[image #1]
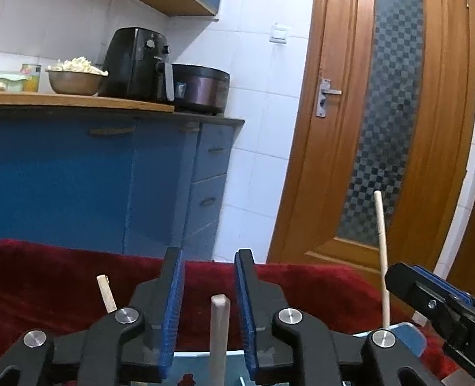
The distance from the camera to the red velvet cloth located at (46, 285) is twenty-nine centimetres.
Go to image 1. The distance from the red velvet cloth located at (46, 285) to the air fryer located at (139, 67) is eighty-eight centimetres.
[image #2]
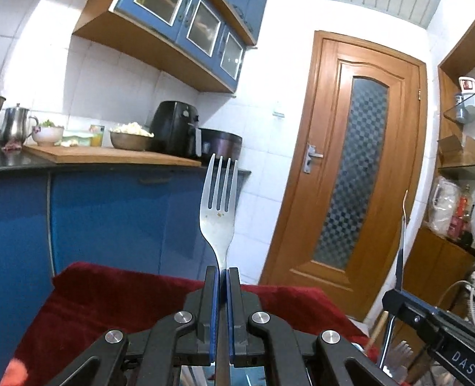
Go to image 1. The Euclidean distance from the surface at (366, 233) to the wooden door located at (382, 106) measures sixty centimetres.
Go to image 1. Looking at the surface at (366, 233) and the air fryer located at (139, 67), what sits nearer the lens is the air fryer located at (139, 67).
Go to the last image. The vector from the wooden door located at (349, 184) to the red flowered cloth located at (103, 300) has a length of one hundred thirty-nine centimetres.
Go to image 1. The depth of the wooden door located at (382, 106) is one hundred twenty-five centimetres.
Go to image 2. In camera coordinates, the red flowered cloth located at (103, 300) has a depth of twenty-eight centimetres.
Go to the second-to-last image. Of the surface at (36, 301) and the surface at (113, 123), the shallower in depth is the surface at (36, 301).
